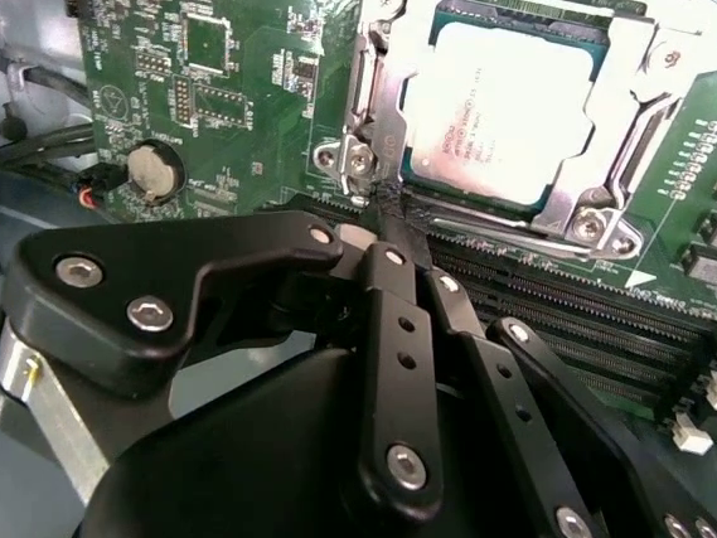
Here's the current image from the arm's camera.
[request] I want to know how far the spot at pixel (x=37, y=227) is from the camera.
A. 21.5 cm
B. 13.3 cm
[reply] A
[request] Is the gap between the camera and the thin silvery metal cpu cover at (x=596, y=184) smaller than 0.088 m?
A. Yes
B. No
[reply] B
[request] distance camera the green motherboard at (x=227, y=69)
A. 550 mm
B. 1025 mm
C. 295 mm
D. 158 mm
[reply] D
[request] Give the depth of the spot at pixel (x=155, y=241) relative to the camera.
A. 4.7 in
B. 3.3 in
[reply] B
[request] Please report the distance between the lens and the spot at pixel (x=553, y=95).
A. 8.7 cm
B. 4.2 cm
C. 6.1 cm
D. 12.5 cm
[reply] D
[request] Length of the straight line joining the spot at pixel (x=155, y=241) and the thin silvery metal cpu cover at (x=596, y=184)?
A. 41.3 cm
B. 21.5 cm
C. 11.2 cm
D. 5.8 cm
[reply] C
